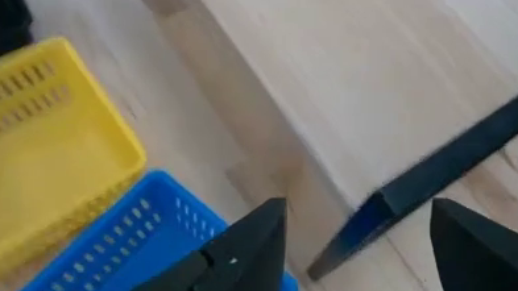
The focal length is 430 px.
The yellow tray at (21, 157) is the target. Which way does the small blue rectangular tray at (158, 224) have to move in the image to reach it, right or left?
Left
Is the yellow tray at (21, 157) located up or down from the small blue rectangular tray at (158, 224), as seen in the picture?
Up
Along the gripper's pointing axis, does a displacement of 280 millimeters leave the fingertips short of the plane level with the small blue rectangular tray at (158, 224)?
No
